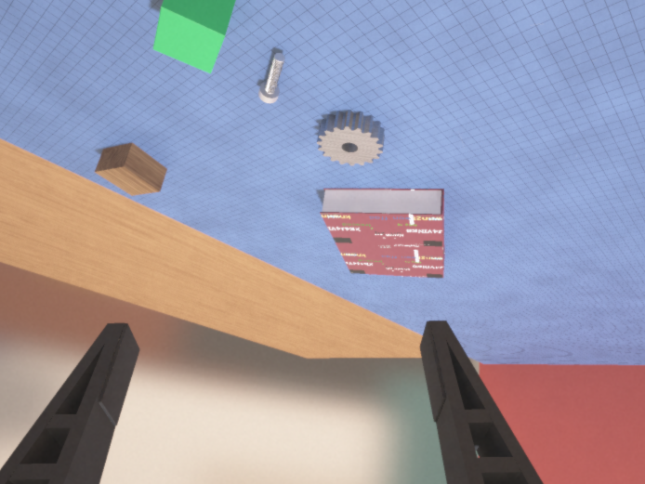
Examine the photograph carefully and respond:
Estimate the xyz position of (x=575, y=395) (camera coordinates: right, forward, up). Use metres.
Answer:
(0.578, 1.074, -0.350)

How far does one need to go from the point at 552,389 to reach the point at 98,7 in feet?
3.840

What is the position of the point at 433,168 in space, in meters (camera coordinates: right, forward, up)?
(0.103, 0.437, 0.068)

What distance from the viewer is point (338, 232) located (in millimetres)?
529

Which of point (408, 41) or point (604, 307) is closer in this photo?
point (408, 41)

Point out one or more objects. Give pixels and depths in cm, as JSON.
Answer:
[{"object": "bolt", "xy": [270, 85], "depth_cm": 34.6}, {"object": "gear", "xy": [350, 137], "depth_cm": 38.3}, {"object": "block", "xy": [194, 25], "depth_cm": 27.1}, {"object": "book", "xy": [388, 229], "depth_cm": 50.4}]

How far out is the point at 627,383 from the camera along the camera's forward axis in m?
1.016

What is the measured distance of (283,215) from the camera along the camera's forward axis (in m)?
0.576

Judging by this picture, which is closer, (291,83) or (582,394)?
(291,83)

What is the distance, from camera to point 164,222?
2.692 m

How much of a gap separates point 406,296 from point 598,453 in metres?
0.604

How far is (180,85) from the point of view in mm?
380

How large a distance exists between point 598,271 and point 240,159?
466 mm

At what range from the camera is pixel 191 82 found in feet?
1.226

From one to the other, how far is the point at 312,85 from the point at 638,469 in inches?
41.31

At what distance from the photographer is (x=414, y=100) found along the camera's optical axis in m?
0.357

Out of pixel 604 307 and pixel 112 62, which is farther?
pixel 604 307

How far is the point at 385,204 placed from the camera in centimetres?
47.7
